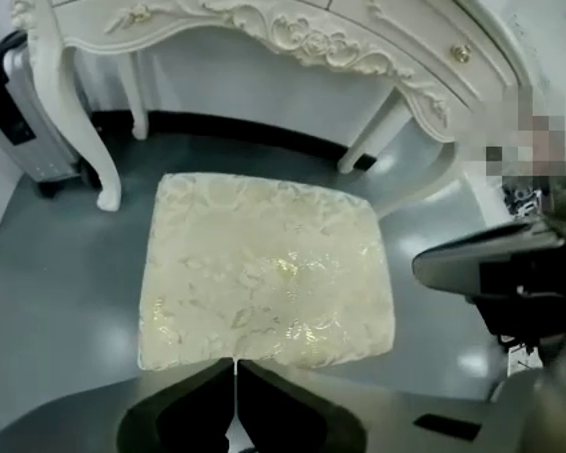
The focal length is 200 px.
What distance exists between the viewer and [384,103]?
28.46 inches

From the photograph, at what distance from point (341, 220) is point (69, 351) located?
817 mm

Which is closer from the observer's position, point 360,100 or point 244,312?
point 244,312

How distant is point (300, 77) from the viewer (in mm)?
673

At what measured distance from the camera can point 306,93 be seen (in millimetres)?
731

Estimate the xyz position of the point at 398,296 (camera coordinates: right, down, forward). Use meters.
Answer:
(0.523, 0.287, 0.832)

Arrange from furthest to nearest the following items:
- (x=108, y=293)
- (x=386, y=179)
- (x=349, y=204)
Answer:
(x=386, y=179) → (x=108, y=293) → (x=349, y=204)

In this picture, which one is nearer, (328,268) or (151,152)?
(328,268)

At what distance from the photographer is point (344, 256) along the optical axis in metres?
0.266

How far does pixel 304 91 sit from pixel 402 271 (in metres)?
0.853

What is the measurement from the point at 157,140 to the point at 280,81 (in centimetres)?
53.7

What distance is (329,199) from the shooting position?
30.6cm

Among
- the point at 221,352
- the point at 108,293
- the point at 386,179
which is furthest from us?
the point at 386,179

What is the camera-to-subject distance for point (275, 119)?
2.687 feet

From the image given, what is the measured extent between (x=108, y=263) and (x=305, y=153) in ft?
3.098

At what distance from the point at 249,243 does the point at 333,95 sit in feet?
2.544

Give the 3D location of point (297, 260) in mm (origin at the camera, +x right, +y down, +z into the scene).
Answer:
(17, 38, 231)

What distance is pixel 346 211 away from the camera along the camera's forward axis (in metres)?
0.310

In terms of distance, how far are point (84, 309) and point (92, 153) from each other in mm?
474

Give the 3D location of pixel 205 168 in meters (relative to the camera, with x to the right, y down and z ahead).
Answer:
(-0.295, -0.238, 0.753)

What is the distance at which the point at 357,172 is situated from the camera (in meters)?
1.054

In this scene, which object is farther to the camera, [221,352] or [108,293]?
[108,293]

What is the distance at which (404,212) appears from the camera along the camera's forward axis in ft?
3.454
